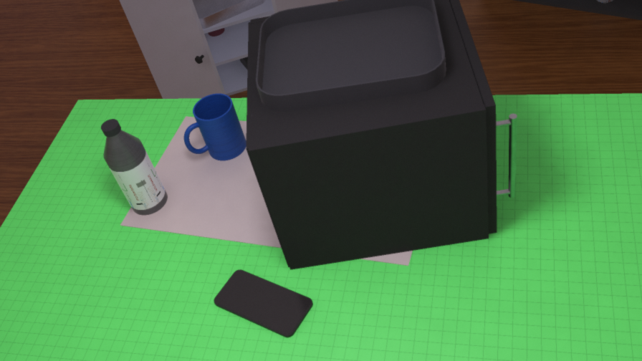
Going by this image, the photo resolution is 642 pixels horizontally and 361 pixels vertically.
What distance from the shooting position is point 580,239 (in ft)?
3.655

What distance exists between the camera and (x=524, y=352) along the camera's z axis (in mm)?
1004

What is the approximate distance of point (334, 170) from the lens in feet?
3.326

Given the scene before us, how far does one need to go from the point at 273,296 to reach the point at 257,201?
0.216 metres

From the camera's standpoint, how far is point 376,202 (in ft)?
3.501

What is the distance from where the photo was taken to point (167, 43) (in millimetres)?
2485

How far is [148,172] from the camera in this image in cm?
126.5

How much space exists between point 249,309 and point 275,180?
0.231 meters

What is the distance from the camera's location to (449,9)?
43.91 inches

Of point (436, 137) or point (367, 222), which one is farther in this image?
point (367, 222)

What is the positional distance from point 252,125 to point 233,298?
29.8cm

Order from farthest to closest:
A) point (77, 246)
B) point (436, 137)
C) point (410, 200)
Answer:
point (77, 246) > point (410, 200) > point (436, 137)

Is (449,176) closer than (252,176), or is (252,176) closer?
(449,176)

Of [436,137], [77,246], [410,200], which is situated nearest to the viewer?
[436,137]

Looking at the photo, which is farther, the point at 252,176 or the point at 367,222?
the point at 252,176

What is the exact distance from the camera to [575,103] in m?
1.316

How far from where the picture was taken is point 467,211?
1094 millimetres

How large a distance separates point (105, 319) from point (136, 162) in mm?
264

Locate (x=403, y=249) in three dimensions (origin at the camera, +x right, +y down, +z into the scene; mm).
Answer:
(130, 110, 1152)

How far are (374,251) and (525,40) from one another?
187.7 cm

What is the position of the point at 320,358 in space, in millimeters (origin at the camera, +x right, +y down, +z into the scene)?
(-1, 259, 1054)

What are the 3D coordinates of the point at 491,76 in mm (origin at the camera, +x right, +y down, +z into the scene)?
(627, -380, 2662)

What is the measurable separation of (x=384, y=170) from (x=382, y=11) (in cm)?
27.9
